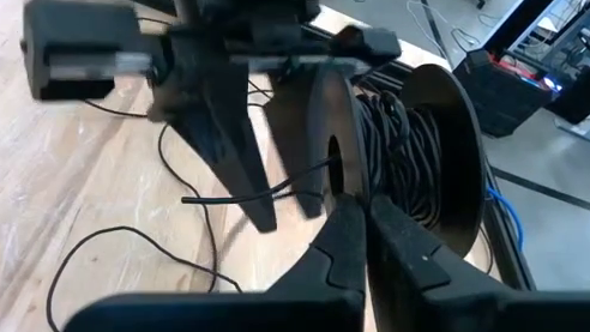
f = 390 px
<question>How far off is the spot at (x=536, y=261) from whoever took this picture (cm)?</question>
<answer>about 173.1 cm</answer>
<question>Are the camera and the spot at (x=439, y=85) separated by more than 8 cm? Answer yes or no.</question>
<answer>yes</answer>
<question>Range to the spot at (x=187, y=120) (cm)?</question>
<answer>about 18.8 cm</answer>
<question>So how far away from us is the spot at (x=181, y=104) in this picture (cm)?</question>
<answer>about 18.0 cm</answer>
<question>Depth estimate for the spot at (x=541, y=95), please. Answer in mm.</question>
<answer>about 2031 mm</answer>
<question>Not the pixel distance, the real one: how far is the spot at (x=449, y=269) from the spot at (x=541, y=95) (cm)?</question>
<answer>about 241.9 cm</answer>
